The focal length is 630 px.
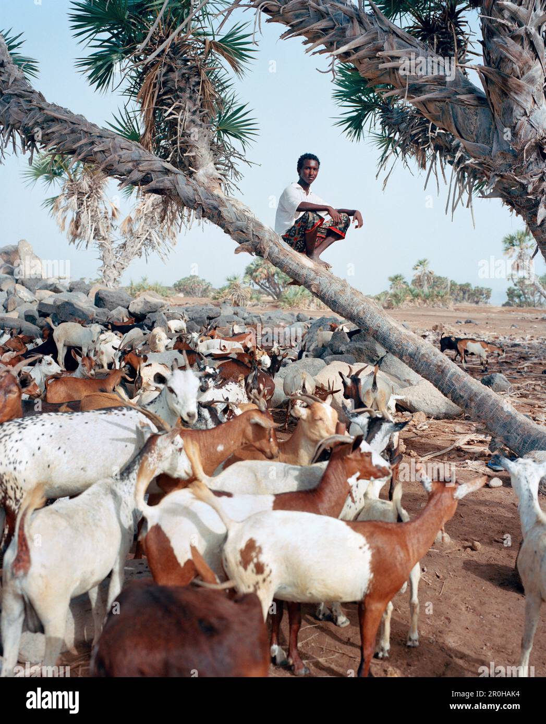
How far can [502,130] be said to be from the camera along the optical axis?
6.94 metres

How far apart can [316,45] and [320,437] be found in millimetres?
4908

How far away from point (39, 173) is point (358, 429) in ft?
113

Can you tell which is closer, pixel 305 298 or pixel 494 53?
pixel 494 53

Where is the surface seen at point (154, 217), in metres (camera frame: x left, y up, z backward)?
(4.39, 5.37, -23.27)

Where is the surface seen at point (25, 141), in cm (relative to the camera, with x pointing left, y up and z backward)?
(375, 335, -952)

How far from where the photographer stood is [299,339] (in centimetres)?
1741

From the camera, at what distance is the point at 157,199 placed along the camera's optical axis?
2481 cm

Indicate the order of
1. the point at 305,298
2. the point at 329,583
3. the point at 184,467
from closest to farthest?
the point at 329,583 → the point at 184,467 → the point at 305,298

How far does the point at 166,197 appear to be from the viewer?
392 inches

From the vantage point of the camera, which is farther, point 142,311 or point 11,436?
point 142,311

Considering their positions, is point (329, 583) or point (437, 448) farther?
point (437, 448)

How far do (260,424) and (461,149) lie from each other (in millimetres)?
5539

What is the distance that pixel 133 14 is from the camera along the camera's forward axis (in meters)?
10.4

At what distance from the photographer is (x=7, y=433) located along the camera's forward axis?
4664 mm

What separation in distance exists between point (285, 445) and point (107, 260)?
102 ft

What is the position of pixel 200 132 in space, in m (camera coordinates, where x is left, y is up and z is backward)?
(1.21, 3.85, -10.48)

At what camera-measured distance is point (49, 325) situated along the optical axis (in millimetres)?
15688

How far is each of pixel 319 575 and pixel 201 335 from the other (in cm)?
1121

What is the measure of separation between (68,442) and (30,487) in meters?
0.43

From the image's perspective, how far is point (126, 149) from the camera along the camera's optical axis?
29.0 ft

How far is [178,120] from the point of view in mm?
10523

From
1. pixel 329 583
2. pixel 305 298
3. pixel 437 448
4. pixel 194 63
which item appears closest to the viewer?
pixel 329 583
